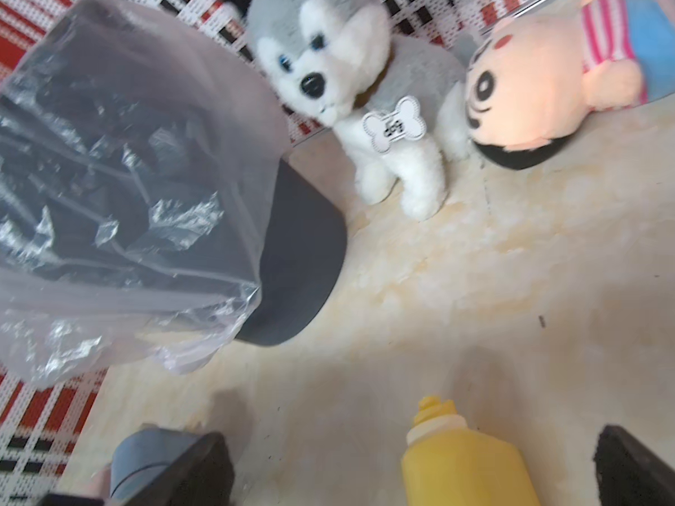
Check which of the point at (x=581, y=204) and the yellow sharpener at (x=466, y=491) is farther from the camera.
the point at (x=581, y=204)
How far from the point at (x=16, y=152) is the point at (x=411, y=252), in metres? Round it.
0.30 metres
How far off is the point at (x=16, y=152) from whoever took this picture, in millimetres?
275 millimetres
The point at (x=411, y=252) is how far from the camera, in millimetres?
381 millimetres
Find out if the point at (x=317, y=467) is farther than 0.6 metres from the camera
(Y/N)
N
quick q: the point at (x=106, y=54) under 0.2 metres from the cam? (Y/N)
N
